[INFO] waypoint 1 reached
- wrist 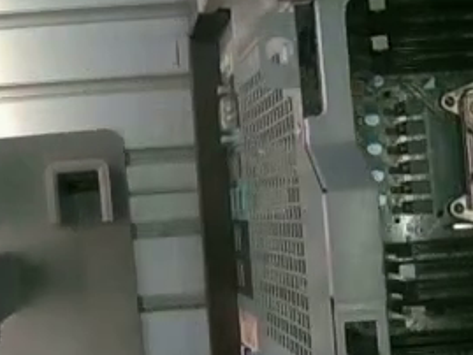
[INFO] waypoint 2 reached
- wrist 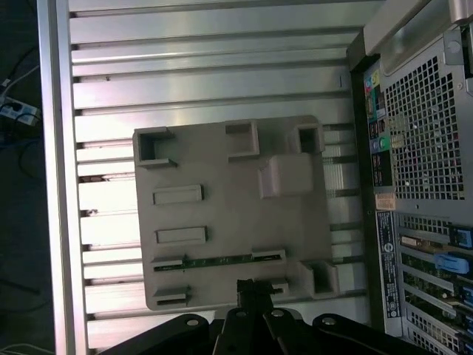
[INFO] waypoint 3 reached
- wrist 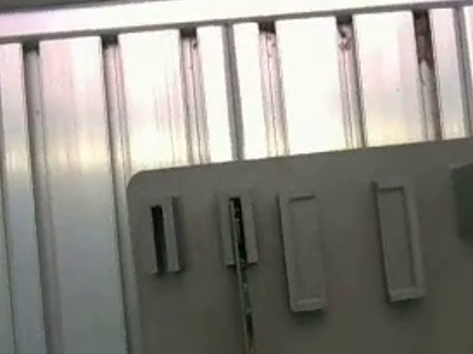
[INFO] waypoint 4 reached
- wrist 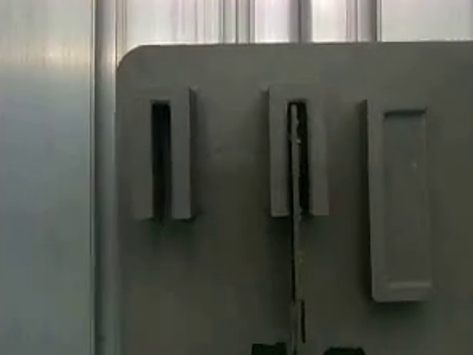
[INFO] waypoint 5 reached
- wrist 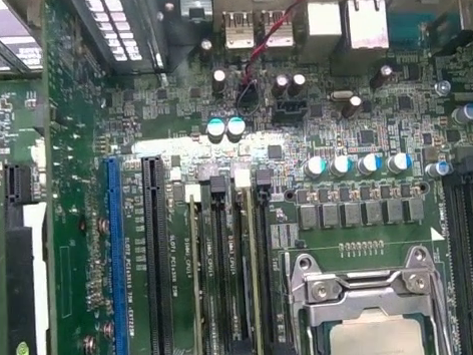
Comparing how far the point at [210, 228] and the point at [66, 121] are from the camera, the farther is the point at [210, 228].
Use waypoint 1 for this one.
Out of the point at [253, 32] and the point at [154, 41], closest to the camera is the point at [253, 32].
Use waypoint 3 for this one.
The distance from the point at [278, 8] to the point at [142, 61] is 74 mm.
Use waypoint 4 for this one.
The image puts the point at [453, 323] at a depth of 191 mm.
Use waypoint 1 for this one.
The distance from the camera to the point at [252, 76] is 300 mm.
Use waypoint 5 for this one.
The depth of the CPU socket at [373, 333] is 174 mm.
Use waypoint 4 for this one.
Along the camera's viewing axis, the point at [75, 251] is 199 mm out.
